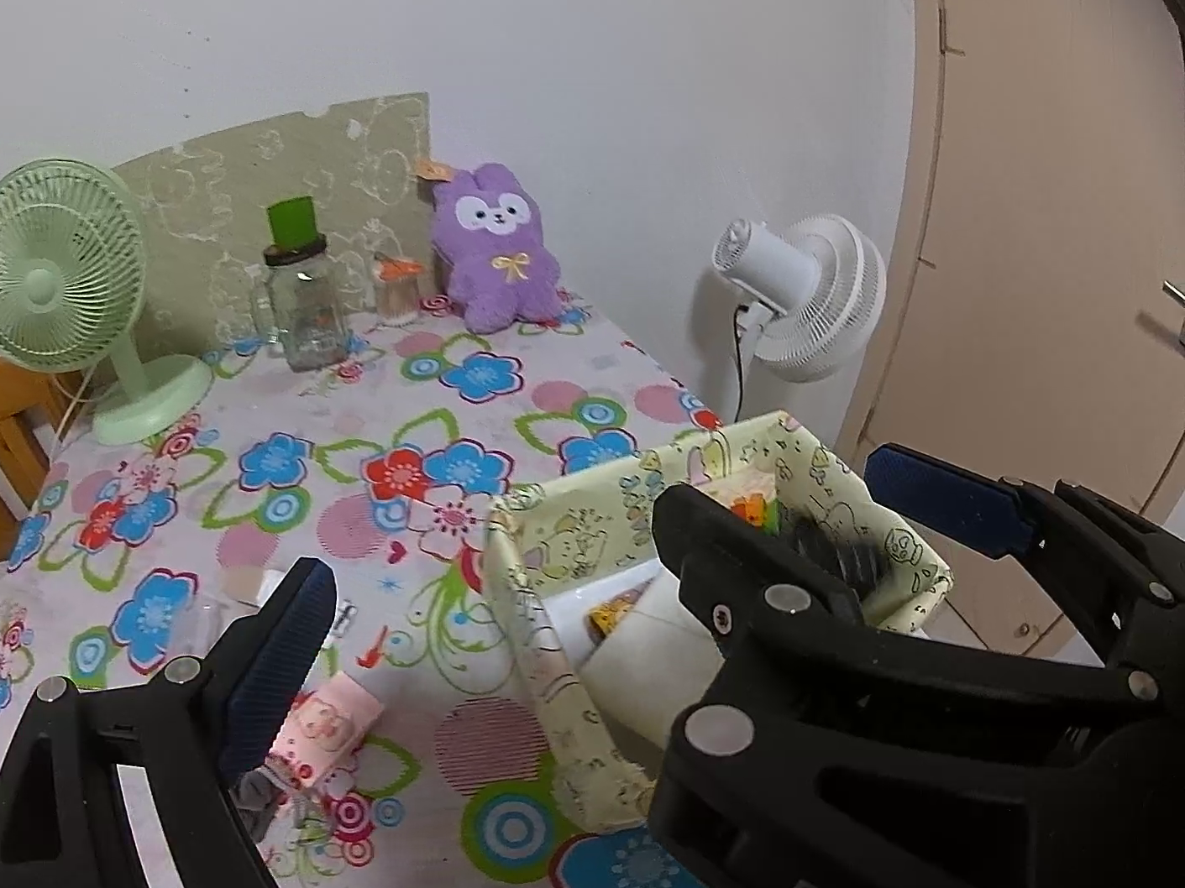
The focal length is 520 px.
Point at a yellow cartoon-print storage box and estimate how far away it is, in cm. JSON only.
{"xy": [566, 532], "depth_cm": 26.2}
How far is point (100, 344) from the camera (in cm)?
37.6
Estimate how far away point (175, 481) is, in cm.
40.1
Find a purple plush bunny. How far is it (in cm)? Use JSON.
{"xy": [487, 225], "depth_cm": 56.5}
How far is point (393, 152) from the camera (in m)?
0.571
